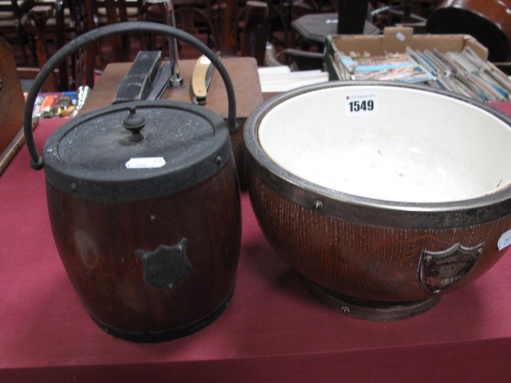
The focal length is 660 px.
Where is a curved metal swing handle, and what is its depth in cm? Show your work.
Location: (104, 34)
Edge pixels: (29, 91), (211, 51)
Apparent size = √((211 − 29)² + (91 − 51)²) = 186 px
Real size ≈ 13.4 cm
Distance = focal length × real size ÷ apparent size = 660 × 13.4 ÷ 186 = 47.5 cm
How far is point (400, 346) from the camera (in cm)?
53.1
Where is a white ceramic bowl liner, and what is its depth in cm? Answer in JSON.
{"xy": [393, 144], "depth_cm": 65.8}
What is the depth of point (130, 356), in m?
0.525
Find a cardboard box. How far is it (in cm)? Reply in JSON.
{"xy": [420, 63], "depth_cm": 109.3}
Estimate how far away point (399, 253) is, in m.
0.459
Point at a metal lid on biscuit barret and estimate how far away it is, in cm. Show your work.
Location: (136, 150)
Edge pixels: (45, 163), (229, 137)
Apparent size = √((229 − 45)² + (163 − 137)²) = 186 px
Real size ≈ 13.6 cm
Distance = focal length × real size ÷ apparent size = 660 × 13.6 ÷ 186 = 48.3 cm
